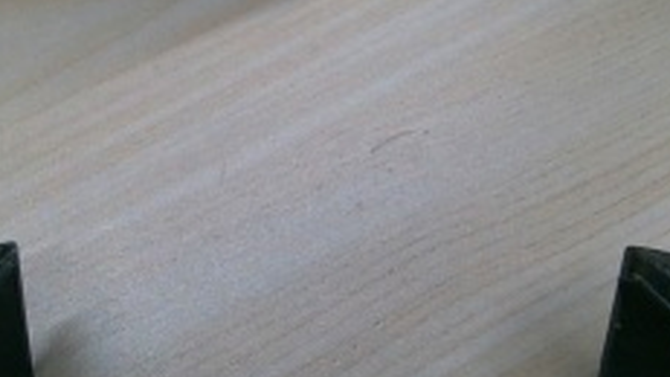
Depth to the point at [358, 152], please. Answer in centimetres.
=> 12 cm or so.
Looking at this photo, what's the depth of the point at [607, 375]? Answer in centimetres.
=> Somewhere near 10 cm.
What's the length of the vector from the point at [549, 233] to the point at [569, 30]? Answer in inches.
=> Roughly 2 in in a straight line.
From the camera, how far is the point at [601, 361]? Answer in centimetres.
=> It's roughly 10 cm from the lens.
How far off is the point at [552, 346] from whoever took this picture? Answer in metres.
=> Depth: 0.10 m.
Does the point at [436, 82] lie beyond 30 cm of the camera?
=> no
